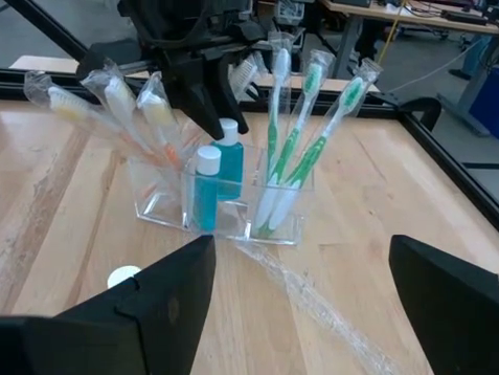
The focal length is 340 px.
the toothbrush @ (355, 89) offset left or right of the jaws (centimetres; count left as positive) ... -7.1
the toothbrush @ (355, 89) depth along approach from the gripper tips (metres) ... 0.241
